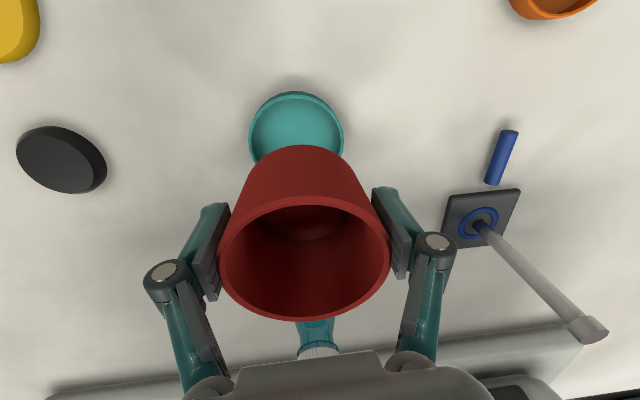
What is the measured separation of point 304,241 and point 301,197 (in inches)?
3.70

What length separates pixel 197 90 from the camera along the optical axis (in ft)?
0.72

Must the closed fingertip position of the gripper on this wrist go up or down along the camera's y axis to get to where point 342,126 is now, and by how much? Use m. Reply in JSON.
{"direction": "up", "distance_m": 0.084}

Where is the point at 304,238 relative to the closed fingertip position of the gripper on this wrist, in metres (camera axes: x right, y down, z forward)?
(-0.002, 0.017, 0.047)

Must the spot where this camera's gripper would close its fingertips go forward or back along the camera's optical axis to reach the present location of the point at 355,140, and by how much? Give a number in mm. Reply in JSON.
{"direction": "forward", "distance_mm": 123}

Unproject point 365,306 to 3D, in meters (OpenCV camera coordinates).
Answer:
(0.074, 0.174, 0.412)

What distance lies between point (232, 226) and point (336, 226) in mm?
93

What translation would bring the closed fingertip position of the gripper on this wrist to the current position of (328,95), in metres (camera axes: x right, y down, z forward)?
(0.017, -0.108, 0.098)

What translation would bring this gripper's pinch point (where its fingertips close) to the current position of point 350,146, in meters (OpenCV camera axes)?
(0.041, -0.067, 0.126)

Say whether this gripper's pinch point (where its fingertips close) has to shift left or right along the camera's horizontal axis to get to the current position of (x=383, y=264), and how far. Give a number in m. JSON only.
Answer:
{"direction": "right", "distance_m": 0.039}

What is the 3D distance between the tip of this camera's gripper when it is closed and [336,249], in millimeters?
43

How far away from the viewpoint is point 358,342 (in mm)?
469

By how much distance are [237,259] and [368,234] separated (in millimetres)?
71

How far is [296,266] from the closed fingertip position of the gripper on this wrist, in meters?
0.04

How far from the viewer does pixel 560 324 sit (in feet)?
1.63

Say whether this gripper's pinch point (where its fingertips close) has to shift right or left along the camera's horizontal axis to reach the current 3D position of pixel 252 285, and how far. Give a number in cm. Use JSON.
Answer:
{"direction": "left", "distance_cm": 2.7}

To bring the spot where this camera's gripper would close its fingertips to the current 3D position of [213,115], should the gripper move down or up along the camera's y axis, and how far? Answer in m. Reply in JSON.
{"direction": "up", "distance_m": 0.089}

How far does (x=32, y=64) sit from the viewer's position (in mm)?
199

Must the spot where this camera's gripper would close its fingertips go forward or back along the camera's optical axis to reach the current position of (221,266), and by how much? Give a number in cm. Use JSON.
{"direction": "back", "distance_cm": 2.7}

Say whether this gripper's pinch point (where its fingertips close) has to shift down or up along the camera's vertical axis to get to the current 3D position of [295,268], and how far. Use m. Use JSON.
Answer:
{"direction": "down", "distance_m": 0.033}
